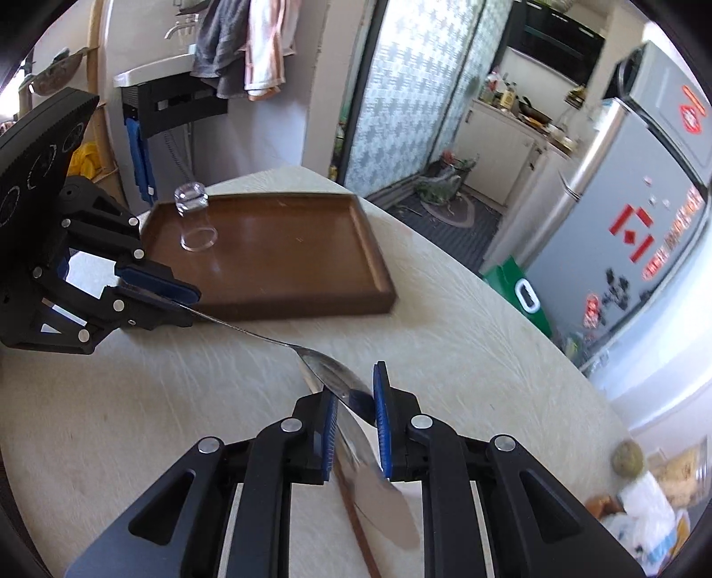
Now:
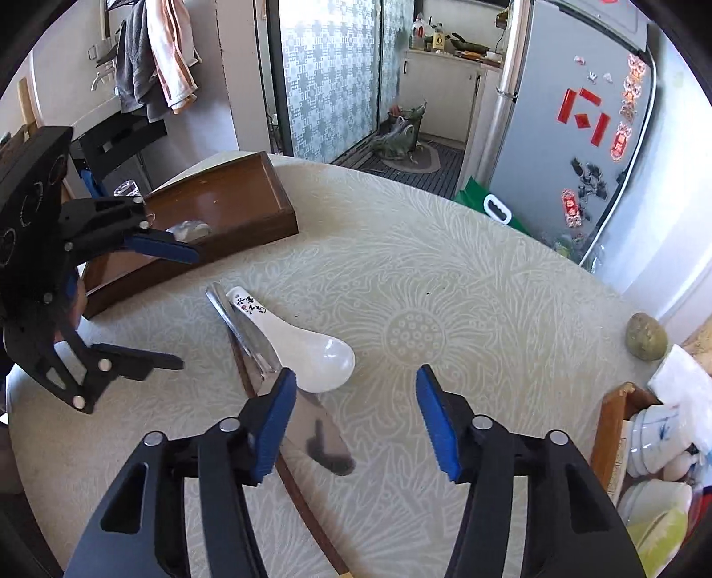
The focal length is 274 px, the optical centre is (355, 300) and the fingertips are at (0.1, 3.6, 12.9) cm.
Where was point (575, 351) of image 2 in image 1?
[576, 465]
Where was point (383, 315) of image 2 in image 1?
[458, 421]
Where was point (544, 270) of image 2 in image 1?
[572, 392]
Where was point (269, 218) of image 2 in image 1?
[369, 294]
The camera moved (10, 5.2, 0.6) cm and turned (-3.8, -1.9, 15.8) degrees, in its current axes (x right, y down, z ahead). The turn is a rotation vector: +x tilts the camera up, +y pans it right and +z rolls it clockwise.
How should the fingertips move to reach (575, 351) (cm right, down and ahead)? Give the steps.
Match in image 1: (576, 465)
Lens distortion: too large to triangulate
Estimated depth ≈ 18.4 cm
Right of the camera ≈ 19.8 cm
Down from the camera ≈ 4.7 cm
Offset = (right, down, depth) - fingertips = (19.8, 4.7, 18.4) - (0.1, 3.6, 12.9) = (19.7, 1.1, 5.5) cm
Between the fingers? no
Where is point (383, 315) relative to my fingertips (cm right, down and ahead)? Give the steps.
Match in image 1: (458, 421)
Lens distortion: too large to triangulate
Estimated depth ≈ 20.9 cm
Right of the camera = (x - centre x) * depth / focal length = (383 - 355) * 20.9 / 274 = 2.1 cm
Down from the camera = (y - centre y) * depth / focal length = (315 - 300) * 20.9 / 274 = 1.1 cm
Offset = (right, down, depth) - fingertips = (2.1, 1.1, 20.9) - (0.1, 3.6, 12.9) = (2.0, -2.5, 8.0) cm
Between the fingers? no
